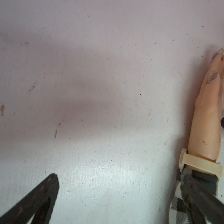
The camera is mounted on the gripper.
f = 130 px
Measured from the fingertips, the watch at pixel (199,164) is 145 millimetres away.
